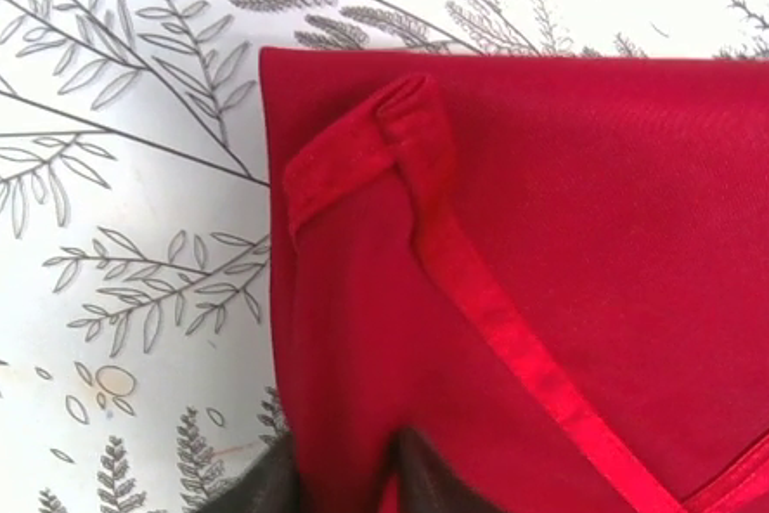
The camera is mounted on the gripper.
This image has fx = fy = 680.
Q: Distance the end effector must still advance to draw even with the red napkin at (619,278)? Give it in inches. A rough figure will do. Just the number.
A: 1
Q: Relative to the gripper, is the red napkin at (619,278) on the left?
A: No
